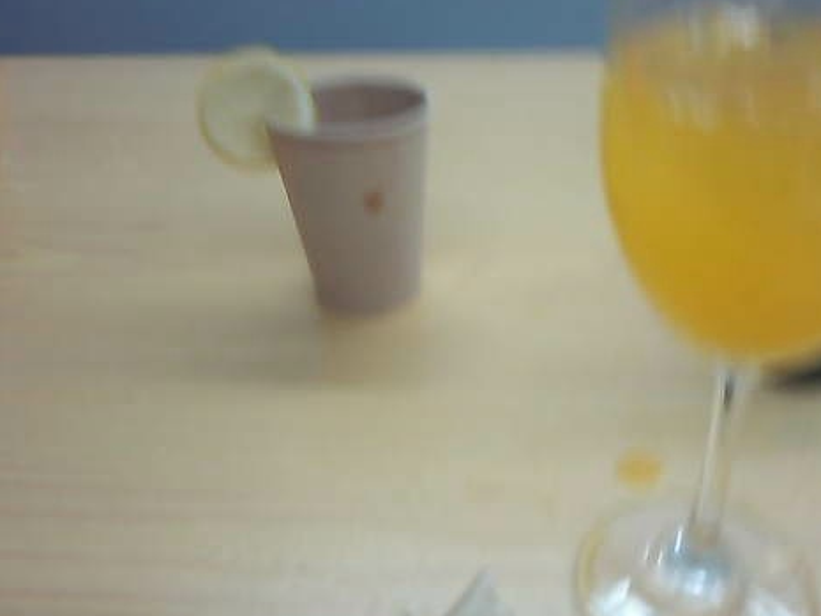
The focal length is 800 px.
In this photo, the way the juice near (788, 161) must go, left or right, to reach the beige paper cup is left.
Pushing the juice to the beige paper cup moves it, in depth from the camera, farther
